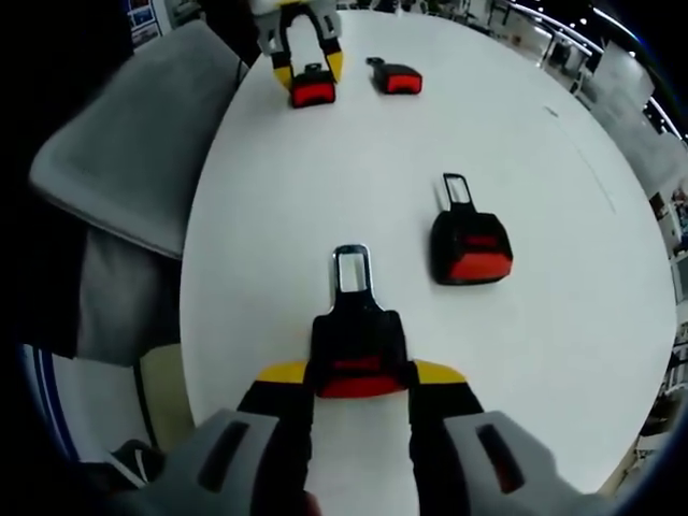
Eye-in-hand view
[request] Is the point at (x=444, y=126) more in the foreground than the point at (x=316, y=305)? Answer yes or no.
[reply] No
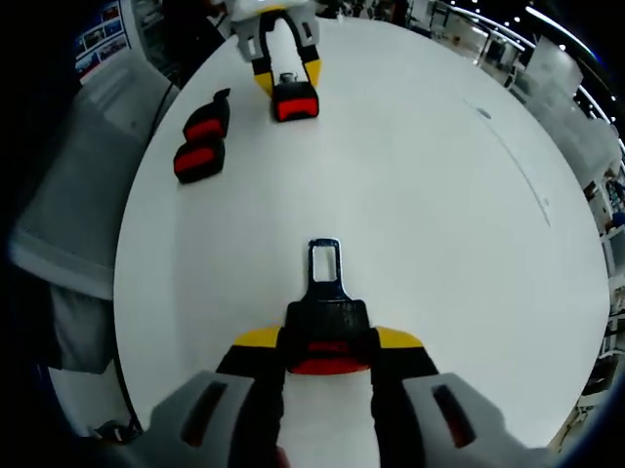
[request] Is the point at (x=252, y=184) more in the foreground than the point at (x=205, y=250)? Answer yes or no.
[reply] No
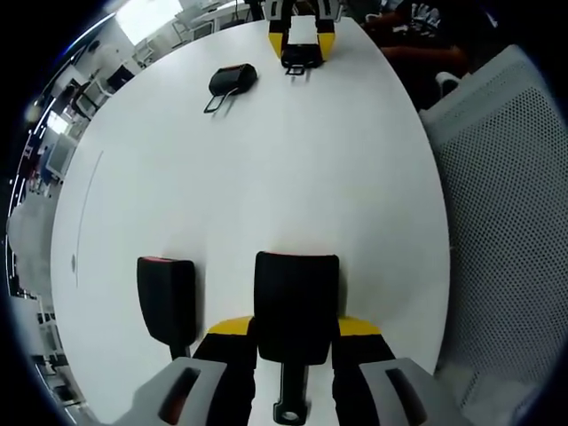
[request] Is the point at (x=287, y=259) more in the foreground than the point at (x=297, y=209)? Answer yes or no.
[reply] Yes
